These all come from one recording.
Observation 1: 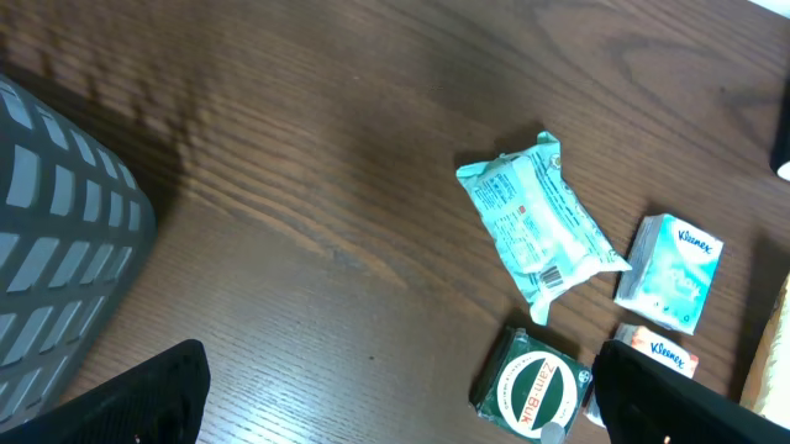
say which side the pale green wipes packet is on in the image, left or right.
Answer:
right
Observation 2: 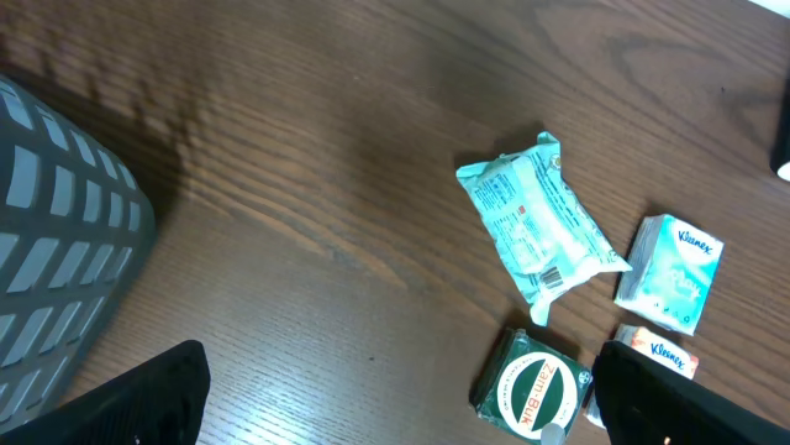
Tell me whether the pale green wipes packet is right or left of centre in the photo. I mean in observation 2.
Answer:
right
